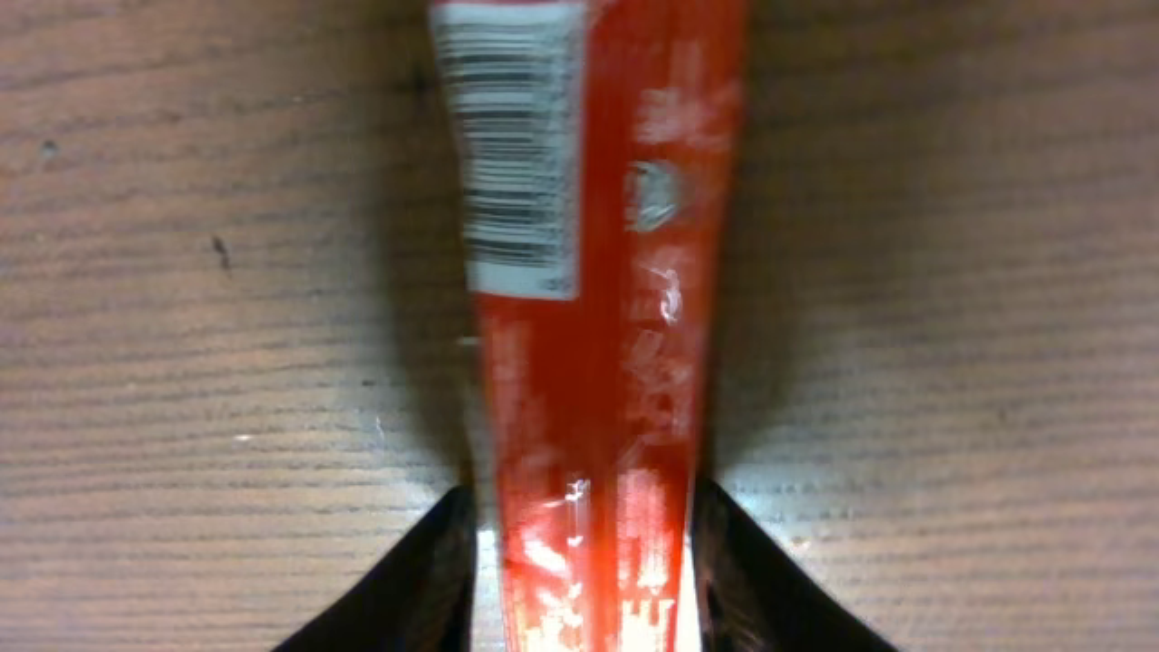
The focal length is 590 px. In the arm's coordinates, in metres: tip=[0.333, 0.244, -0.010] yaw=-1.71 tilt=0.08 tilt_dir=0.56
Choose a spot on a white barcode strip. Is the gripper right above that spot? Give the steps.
White barcode strip: pixel (509, 46)
Spot straight below the gripper: (572, 538)
Offset right in the picture ~ -0.008 m
Offset up in the picture ~ 0.072 m
Picture right, in the arm's axes = (cos(yaw), sin(yaw)) = (cos(-1.71), sin(-1.71)) = (-0.139, -0.990)
Picture up, in the arm's axes = (-sin(yaw), cos(yaw)) = (0.990, -0.139)
Move = offset right * picture right + offset up * picture up = -0.008 * (-0.139, -0.990) + 0.072 * (0.990, -0.139) = (0.072, -0.002) m
Target = tip + move = (0.333, 0.244) + (0.072, -0.002) = (0.405, 0.242) m
Distance to move = sqrt(0.072**2 + (-0.002)**2) = 0.072 m
Lined up (within 0.02 m)? 0.072 >= 0.02, so no
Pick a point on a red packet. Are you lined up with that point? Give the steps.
Red packet: pixel (593, 84)
Spot straight below the gripper: (572, 538)
Offset right in the picture ~ 0.002 m
Offset up in the picture ~ 0.068 m
Picture right, in the arm's axes = (cos(yaw), sin(yaw)) = (cos(-1.71), sin(-1.71)) = (-0.139, -0.990)
Picture up, in the arm's axes = (-sin(yaw), cos(yaw)) = (0.990, -0.139)
Move = offset right * picture right + offset up * picture up = 0.002 * (-0.139, -0.990) + 0.068 * (0.990, -0.139) = (0.067, -0.011) m
Target = tip + move = (0.333, 0.244) + (0.067, -0.011) = (0.400, 0.233) m
Distance to move = sqrt(0.067**2 + (-0.011)**2) = 0.068 m
Lined up (within 0.02 m)? 0.068 >= 0.02, so no
